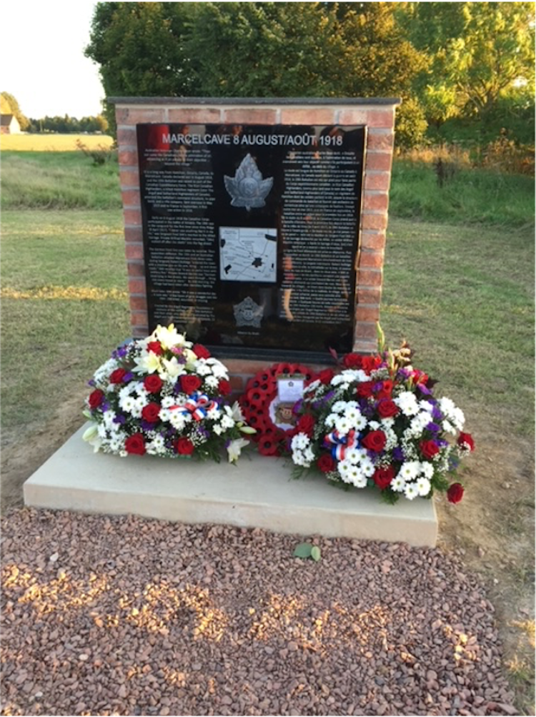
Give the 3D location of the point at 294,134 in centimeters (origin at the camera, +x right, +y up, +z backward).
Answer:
(14, 114, -324)

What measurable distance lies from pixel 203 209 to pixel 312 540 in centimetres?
182

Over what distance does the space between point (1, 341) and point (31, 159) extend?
17.8m

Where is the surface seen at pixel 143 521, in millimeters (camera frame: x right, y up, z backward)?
(-591, -772, -3021)

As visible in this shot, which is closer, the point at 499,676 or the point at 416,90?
the point at 499,676

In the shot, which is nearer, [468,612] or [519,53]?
[468,612]

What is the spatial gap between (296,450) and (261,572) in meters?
0.64

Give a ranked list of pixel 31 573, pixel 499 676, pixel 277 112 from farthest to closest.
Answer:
1. pixel 277 112
2. pixel 31 573
3. pixel 499 676

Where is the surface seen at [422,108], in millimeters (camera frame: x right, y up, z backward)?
(5027, 8165, -20828)

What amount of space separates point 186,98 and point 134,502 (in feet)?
6.90

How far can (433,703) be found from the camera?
2.10m

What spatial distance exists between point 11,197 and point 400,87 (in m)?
12.7

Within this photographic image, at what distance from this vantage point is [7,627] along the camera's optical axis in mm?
2400

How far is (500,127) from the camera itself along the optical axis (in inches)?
781

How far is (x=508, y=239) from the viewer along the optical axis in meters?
11.3

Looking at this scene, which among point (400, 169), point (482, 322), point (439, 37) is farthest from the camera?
point (439, 37)

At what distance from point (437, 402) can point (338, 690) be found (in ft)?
4.76

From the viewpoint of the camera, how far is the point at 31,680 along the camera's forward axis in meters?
2.17

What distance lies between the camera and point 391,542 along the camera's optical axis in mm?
2898

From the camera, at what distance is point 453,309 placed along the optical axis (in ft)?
23.1

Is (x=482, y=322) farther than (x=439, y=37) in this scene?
No

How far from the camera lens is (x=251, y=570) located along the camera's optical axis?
271 cm

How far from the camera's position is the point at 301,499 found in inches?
117
